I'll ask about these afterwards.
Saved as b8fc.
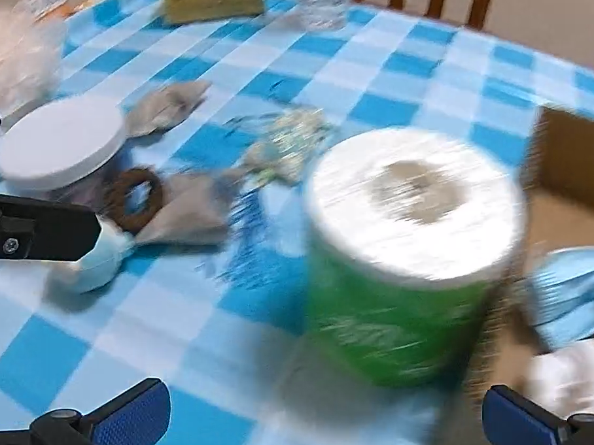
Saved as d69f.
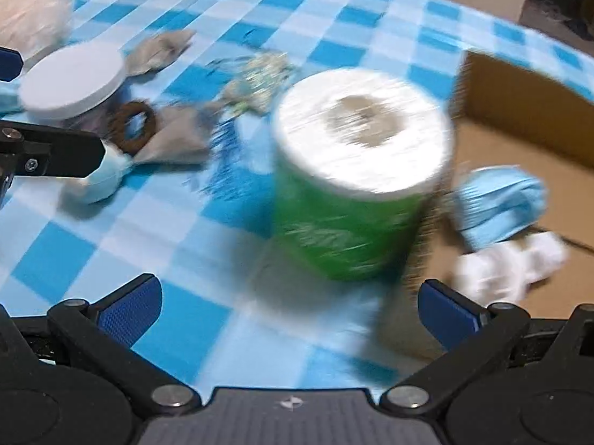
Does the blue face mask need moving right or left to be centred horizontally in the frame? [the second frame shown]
left
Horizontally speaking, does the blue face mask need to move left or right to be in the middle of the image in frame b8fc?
left
